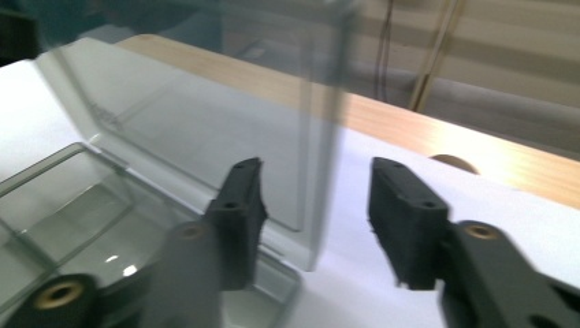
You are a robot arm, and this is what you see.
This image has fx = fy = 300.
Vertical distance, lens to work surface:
187mm
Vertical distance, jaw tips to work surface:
104mm
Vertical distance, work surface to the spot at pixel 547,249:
0mm
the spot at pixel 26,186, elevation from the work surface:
32mm
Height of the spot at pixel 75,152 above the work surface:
37mm
